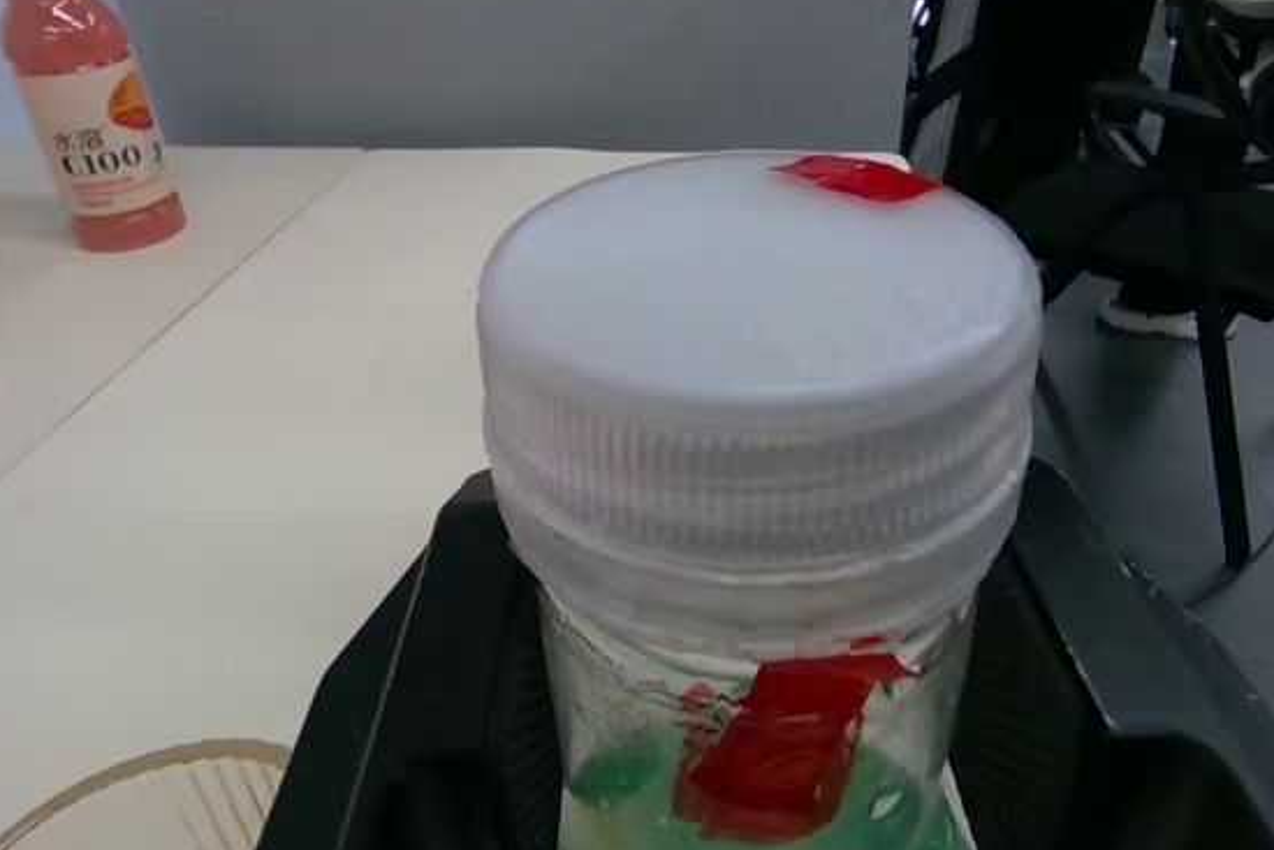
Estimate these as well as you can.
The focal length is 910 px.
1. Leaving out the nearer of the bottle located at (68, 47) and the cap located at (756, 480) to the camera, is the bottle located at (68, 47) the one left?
Yes.
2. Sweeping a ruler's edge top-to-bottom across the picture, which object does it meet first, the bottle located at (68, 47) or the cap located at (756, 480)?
The bottle.
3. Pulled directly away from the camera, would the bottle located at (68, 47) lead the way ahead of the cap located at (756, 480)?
Yes.
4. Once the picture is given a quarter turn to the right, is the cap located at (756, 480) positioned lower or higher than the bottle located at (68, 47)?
Lower.
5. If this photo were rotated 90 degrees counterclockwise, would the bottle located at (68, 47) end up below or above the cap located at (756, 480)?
Below.
